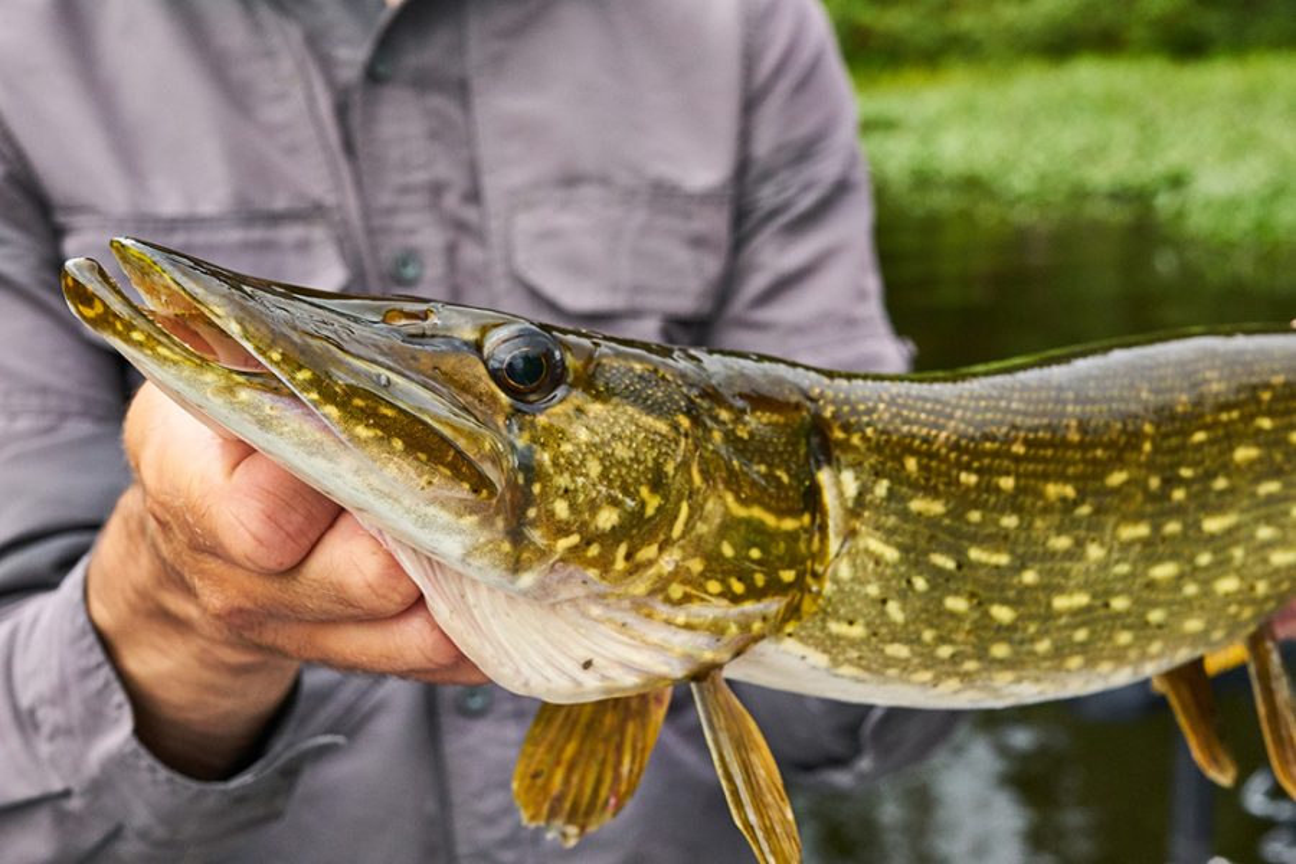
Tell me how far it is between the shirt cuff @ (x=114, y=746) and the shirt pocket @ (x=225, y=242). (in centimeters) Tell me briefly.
The distance from the shirt cuff @ (x=114, y=746) to the shirt pocket @ (x=225, y=242) is 19.5 cm.
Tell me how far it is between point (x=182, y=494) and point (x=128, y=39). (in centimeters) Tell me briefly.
The distance from point (x=182, y=494) to point (x=128, y=39) is 24.9 cm.
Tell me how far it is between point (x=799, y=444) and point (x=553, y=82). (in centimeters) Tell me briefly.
The distance from point (x=799, y=444) to point (x=553, y=82) is 22.5 cm.
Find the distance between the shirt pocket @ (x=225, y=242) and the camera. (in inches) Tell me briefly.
The camera is separated from the shirt pocket @ (x=225, y=242) by 30.2 in.
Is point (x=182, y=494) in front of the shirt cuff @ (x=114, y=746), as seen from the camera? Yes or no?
Yes
